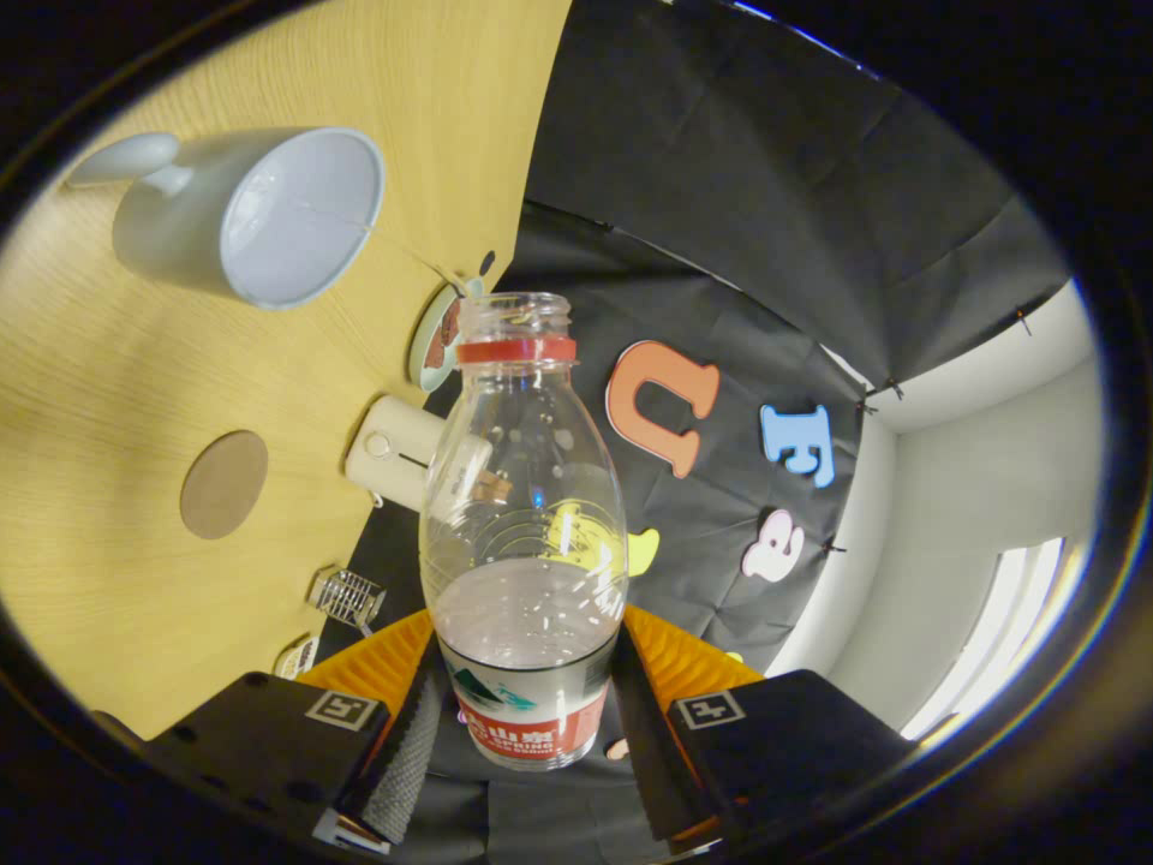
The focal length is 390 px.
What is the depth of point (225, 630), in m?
0.293
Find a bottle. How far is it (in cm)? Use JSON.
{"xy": [525, 566], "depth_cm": 8.8}
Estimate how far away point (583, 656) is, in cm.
9.2
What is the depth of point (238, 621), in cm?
32.5
